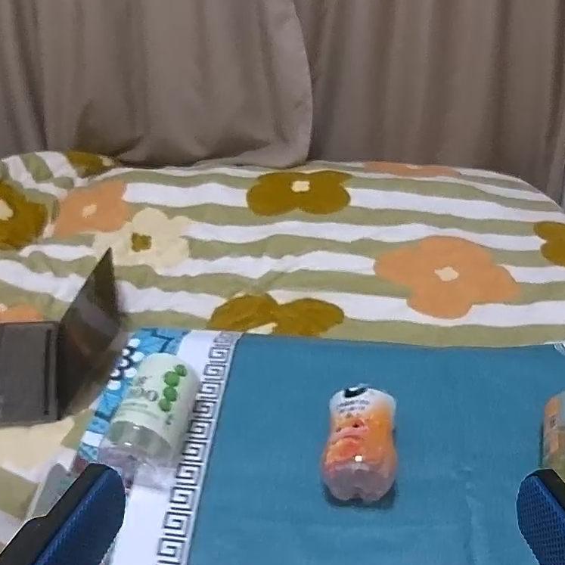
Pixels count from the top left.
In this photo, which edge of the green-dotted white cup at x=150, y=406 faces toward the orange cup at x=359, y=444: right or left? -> right
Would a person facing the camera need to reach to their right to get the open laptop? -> yes
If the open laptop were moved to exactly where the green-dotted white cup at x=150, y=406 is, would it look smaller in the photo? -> no
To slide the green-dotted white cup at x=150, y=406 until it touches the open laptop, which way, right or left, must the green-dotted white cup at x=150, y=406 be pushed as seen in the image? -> left
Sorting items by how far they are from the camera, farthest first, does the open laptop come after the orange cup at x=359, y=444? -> no
